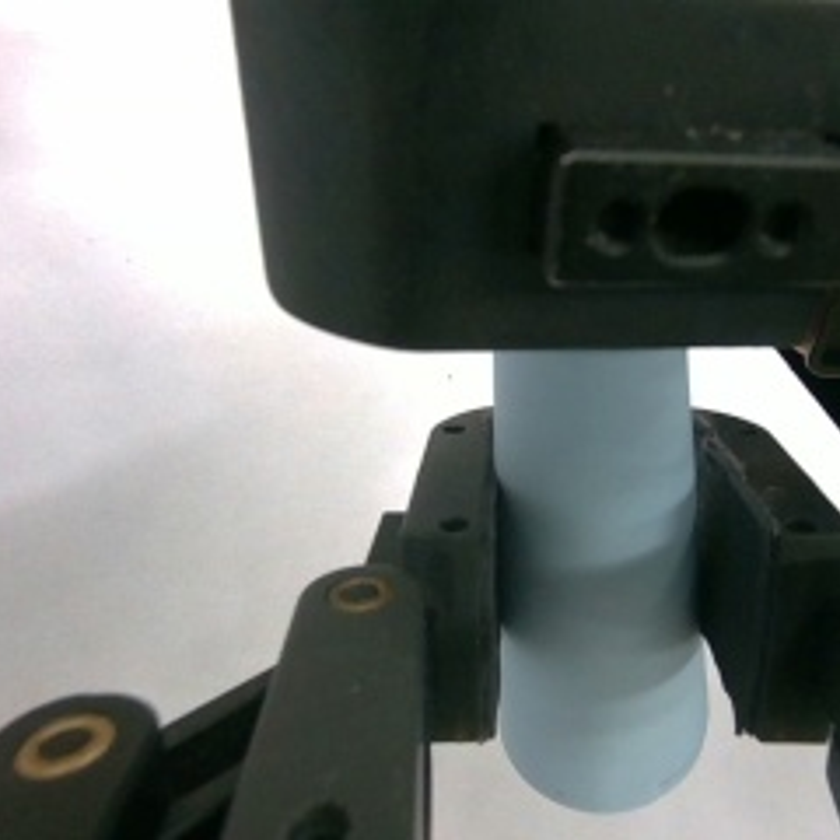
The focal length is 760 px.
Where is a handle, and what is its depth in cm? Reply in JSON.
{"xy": [596, 614], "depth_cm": 10.5}
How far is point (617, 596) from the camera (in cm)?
10.5
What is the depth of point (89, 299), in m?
0.154
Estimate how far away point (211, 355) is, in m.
0.167
